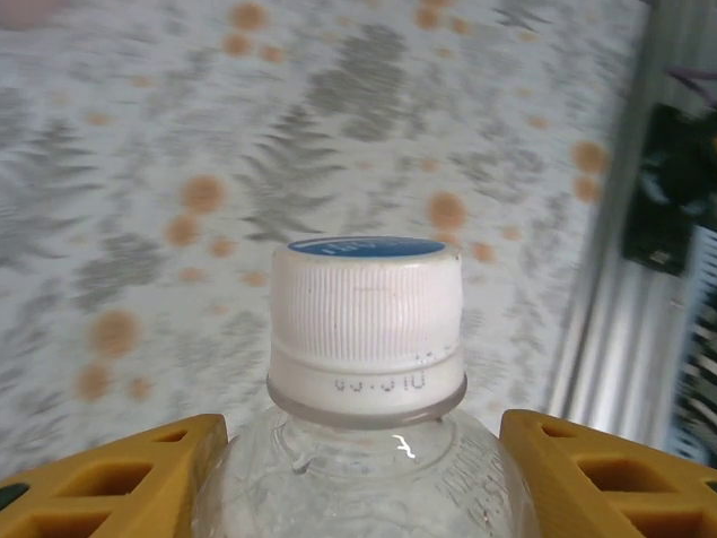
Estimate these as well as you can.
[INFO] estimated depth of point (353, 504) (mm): 63
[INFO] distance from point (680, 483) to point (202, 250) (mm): 395
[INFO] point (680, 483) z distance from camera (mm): 62
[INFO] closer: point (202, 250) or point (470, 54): point (202, 250)
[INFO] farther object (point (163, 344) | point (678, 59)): point (678, 59)
